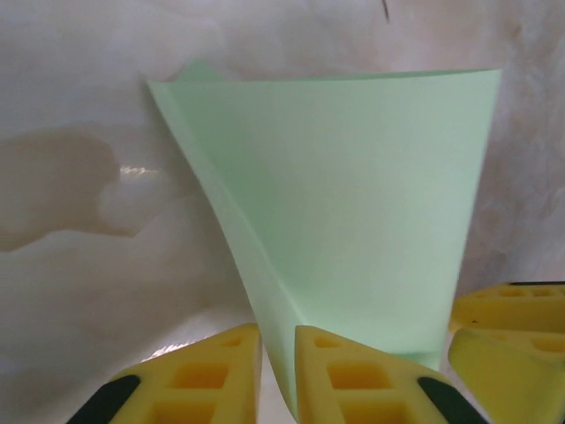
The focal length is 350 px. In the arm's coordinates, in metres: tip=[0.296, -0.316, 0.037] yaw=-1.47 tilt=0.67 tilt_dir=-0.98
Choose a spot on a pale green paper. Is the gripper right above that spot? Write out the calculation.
Pale green paper: pixel (340, 180)
Where the gripper would land: (239, 311)
Gap right in the picture ≈ 0.034 m
Gap up in the picture ≈ 0.042 m
Picture right, in the arm's axes = (cos(yaw), sin(yaw)) = (cos(-1.47), sin(-1.47)) = (0.101, -0.995)
Picture up, in the arm's axes = (-sin(yaw), cos(yaw)) = (0.995, 0.101)
Move = gap right × picture right + gap up × picture up = 0.034 × (0.101, -0.995) + 0.042 × (0.995, 0.101) = (0.045, -0.030) m
New position = tip + move = (0.296, -0.316) + (0.045, -0.030) = (0.341, -0.346) m
Length of the move = √(0.045² + (-0.030)²) = 0.054 m
Lined up (within 0.02 m)? 0.054 ≥ 0.02, so no
